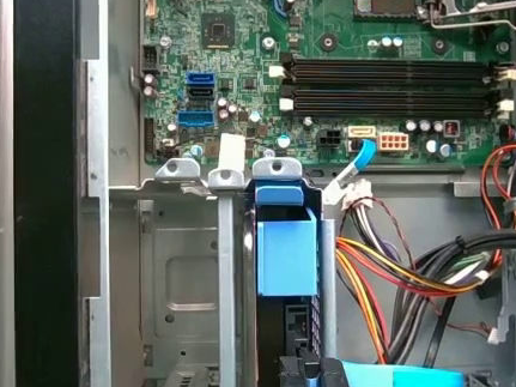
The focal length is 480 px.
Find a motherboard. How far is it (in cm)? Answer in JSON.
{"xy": [293, 37], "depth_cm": 31.3}
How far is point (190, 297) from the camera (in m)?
0.320
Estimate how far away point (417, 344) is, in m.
0.327
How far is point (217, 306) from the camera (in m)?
0.320
